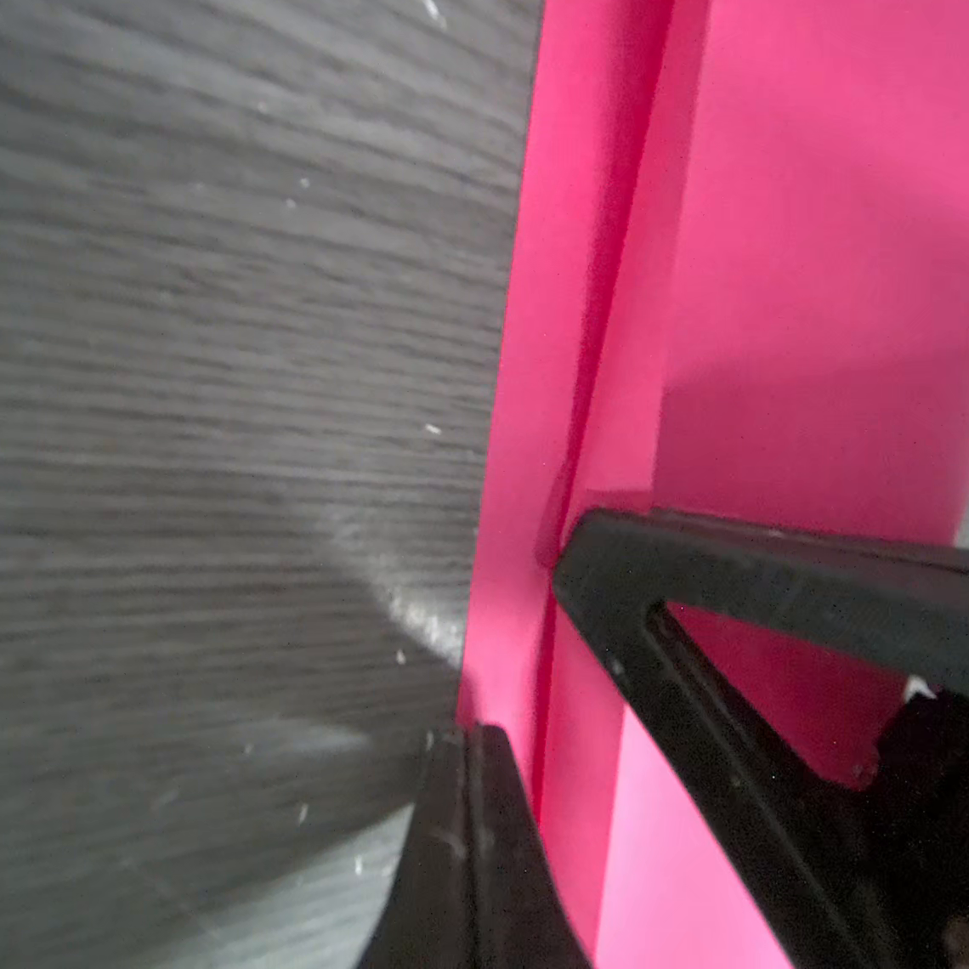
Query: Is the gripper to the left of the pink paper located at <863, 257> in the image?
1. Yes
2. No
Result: 1
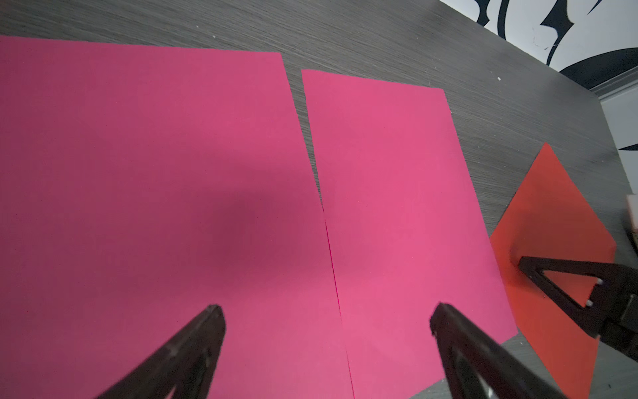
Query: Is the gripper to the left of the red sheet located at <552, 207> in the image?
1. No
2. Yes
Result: 2
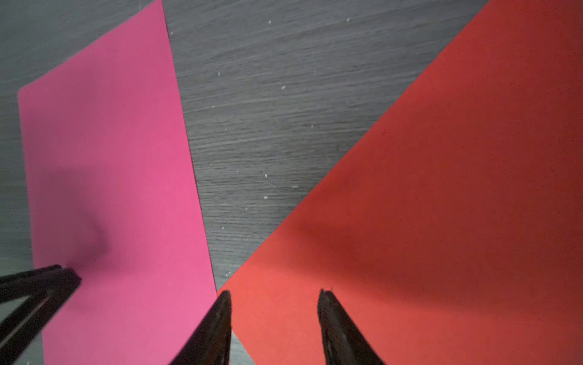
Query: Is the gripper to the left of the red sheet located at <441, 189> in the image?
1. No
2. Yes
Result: 2
